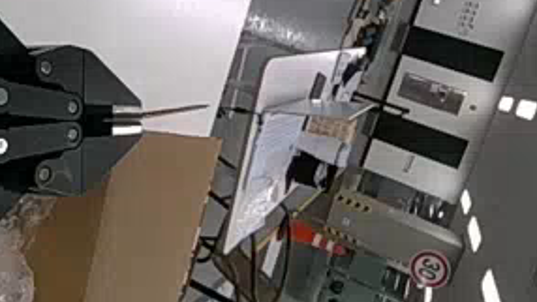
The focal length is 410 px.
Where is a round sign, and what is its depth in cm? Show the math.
Position in the image: (429, 267)
Endpoints: (410, 270), (449, 270)
Apparent span = 449 - 410 = 39 px
Real span: about 44.4 cm
Distance from the camera = focal length * real span / apparent span = 410 * 44.4 / 39 = 466.8 cm
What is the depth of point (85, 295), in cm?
27.4
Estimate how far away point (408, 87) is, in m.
10.064
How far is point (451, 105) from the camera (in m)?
9.798
